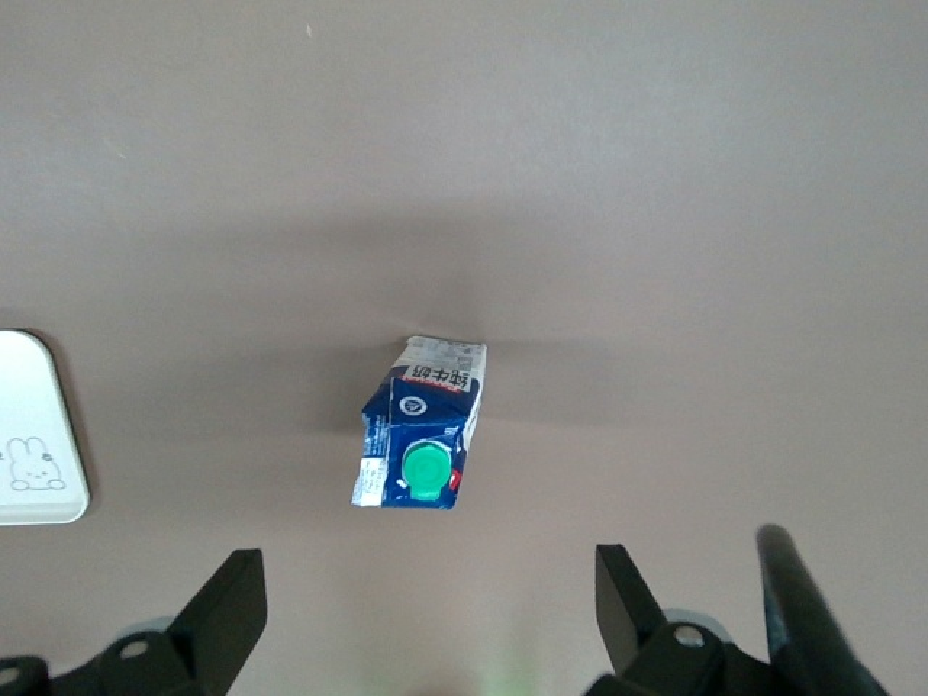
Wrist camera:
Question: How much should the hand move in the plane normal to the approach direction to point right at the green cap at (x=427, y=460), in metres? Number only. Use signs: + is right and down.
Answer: -0.014, 0.036

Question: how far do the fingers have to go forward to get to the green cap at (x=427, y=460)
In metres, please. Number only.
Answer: 0.201

